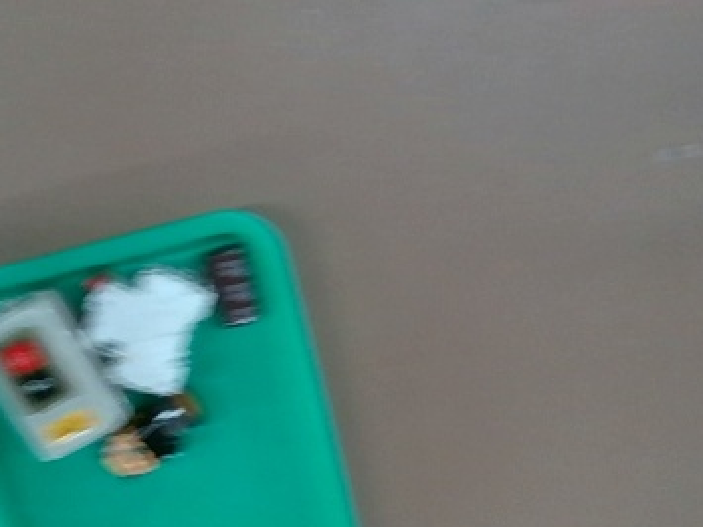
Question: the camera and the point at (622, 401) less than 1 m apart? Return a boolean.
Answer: true

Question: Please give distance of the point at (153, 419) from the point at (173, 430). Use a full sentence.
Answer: The direct distance between the point at (153, 419) and the point at (173, 430) works out to 0.016 m.

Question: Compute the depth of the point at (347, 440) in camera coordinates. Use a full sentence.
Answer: Relative to the camera, the point at (347, 440) sits at a depth of 0.558 m.

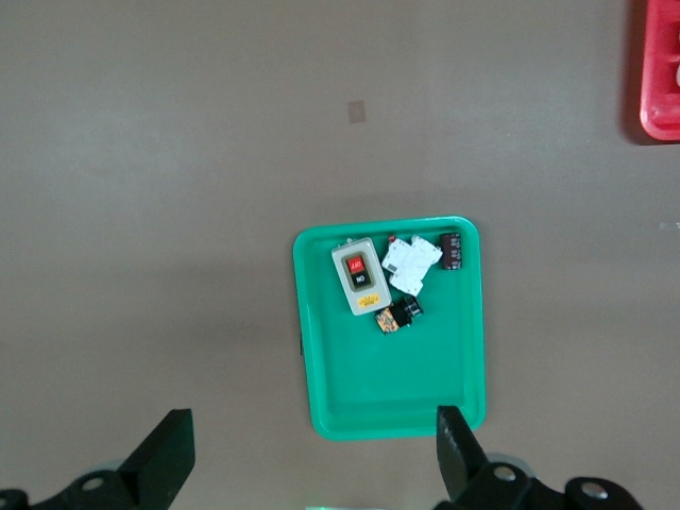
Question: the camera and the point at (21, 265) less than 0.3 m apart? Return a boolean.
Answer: false

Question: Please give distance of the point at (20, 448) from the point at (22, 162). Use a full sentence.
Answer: The direct distance between the point at (20, 448) and the point at (22, 162) works out to 0.482 m.

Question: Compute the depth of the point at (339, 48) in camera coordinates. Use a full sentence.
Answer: Relative to the camera, the point at (339, 48) sits at a depth of 0.562 m.

